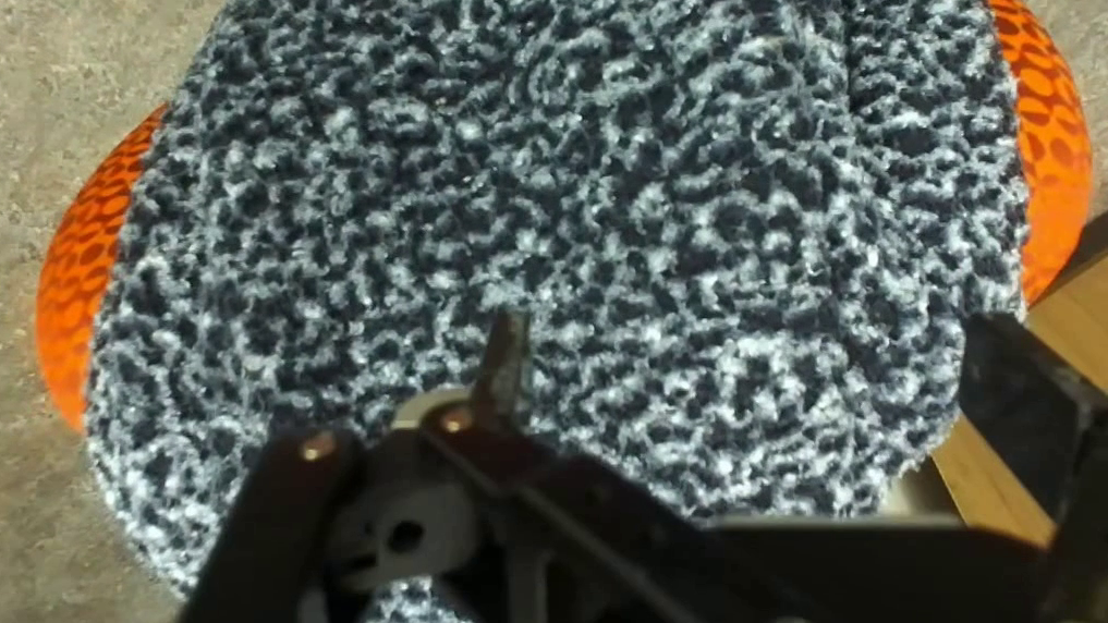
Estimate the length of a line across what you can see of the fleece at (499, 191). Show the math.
Physical span ≈ 29.4 cm
Endpoints: (121, 236), (1015, 130)
Apparent span = √((1015 - 121)² + (236 - 130)²) = 900 px
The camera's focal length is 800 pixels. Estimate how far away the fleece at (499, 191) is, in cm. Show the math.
Depth = focal length · physical span / apparent span = 800 · 29.4 / 900 = 26.1 cm
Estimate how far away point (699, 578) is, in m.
0.077
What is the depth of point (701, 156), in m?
0.231
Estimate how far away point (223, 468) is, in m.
0.251
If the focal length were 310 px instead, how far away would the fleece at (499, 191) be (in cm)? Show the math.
Depth = focal length · physical span / apparent span = 310 · 29.4 / 900 = 10.1 cm
